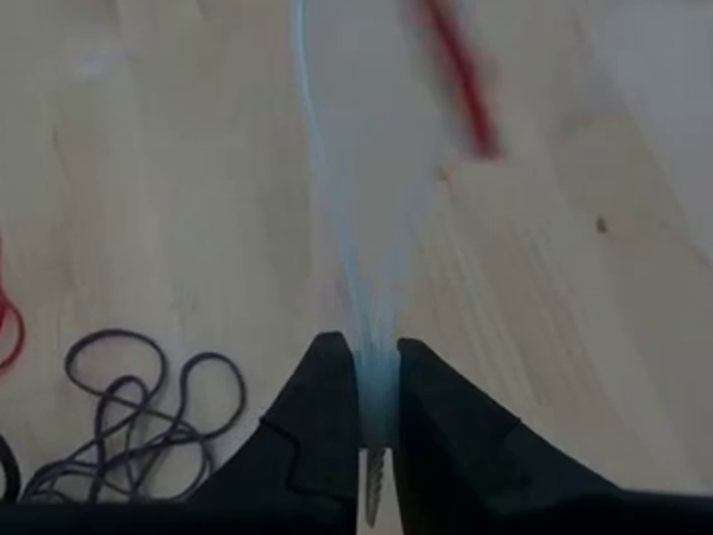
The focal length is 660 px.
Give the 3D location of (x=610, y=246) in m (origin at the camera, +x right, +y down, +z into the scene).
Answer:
(0.103, -0.009, 0.278)

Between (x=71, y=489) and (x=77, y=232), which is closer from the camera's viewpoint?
(x=71, y=489)

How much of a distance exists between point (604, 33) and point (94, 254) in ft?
0.84

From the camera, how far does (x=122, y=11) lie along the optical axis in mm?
334

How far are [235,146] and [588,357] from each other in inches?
6.91

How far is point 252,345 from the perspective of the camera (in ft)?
0.88

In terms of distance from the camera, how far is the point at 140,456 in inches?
9.99

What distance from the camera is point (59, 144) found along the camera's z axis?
0.31 metres

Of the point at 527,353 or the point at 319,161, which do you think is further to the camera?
the point at 319,161

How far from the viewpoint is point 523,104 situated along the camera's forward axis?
11.95 inches

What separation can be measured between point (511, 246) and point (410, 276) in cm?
4.4

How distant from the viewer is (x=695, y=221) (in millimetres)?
280

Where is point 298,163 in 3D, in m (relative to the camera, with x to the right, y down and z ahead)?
(-0.027, -0.047, 0.297)

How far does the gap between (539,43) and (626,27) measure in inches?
1.61

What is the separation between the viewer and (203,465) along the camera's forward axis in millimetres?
251

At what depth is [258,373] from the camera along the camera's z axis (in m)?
0.26

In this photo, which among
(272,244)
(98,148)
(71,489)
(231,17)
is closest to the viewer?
(71,489)

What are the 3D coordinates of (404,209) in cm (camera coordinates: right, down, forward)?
(2.0, -2.5, 28.7)

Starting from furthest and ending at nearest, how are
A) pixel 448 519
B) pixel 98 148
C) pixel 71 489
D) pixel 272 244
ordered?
pixel 98 148, pixel 272 244, pixel 71 489, pixel 448 519

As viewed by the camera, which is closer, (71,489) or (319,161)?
(71,489)

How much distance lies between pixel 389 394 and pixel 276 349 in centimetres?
18.4

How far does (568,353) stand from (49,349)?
0.21 metres

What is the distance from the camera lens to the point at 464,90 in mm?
308
